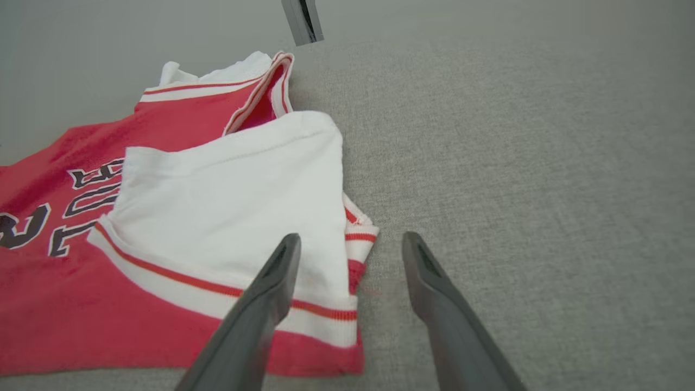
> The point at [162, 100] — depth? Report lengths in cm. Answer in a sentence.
The scene depth at the point at [162, 100] is 24 centimeters.
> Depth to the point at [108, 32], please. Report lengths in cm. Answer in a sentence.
The distance from the camera to the point at [108, 32] is 56 centimeters.
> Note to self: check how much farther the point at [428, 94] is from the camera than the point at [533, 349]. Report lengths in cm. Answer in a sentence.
The extra depth of the point at [428, 94] over the point at [533, 349] is 10 centimeters.
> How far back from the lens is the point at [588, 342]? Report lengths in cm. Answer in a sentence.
The point at [588, 342] has a depth from the camera of 9 centimeters.
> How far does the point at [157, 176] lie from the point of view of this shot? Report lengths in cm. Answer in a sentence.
Seen from the camera, the point at [157, 176] lies at a depth of 16 centimeters.
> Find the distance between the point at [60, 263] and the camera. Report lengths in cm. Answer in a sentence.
Looking through the camera, the point at [60, 263] is about 16 centimeters away.
